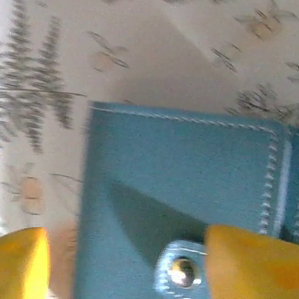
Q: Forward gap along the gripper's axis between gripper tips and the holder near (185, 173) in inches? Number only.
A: 1.1
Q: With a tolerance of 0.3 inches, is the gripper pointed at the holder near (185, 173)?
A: No.
